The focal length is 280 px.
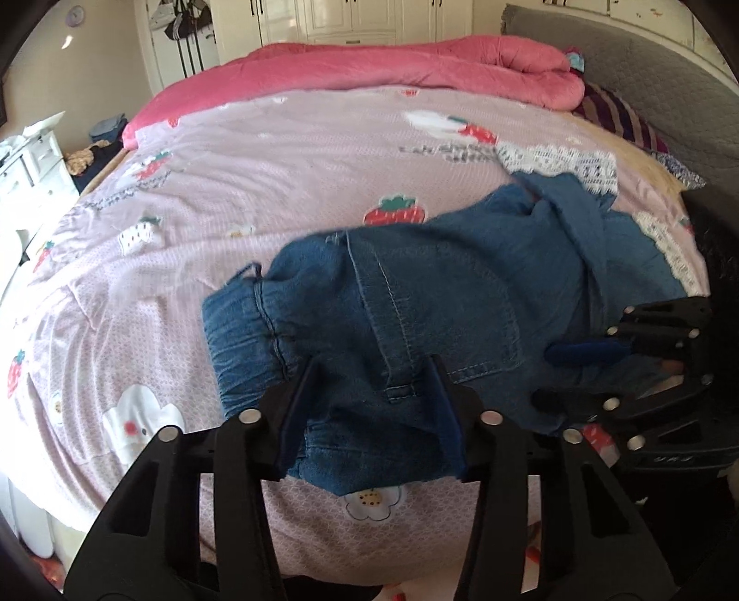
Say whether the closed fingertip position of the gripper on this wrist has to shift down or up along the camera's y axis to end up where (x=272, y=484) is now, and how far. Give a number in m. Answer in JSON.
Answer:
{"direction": "down", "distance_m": 0.067}

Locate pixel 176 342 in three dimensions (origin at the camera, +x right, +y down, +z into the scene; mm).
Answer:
(-137, 34, 168)

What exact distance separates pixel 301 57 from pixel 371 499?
0.871 meters

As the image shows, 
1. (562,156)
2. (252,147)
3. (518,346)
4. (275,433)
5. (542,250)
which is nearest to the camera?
(275,433)

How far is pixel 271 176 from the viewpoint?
30.9 cm

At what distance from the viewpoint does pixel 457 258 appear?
0.178 meters

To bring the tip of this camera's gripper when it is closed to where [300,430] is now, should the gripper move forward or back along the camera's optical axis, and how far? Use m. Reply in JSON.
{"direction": "back", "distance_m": 0.047}

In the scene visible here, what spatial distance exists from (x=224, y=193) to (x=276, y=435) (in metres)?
0.311

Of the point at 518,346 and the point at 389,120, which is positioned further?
the point at 389,120

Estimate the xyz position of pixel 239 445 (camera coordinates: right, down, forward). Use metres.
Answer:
(-0.034, 0.039, 0.061)

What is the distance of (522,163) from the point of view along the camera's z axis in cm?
28.5

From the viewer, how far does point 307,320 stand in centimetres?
12.8

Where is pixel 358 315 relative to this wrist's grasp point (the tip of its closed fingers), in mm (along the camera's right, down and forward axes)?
(-5, -26, 1)

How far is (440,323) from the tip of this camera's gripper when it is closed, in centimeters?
4.6

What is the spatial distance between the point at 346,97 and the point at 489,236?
0.518m

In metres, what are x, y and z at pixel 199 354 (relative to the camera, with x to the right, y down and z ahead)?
(-0.113, 0.040, 0.164)

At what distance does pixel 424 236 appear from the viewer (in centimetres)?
18.9

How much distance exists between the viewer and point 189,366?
157 mm

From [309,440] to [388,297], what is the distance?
76mm

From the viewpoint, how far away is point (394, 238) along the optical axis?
18.3 cm

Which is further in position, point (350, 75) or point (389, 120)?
point (350, 75)

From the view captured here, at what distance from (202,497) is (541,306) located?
0.787 ft

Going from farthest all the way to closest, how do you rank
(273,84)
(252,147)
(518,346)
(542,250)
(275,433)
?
(273,84) → (252,147) → (542,250) → (518,346) → (275,433)

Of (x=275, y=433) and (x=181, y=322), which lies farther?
(x=181, y=322)

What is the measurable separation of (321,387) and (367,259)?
67mm

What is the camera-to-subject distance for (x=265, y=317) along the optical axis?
0.125 m

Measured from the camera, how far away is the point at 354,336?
12.9cm
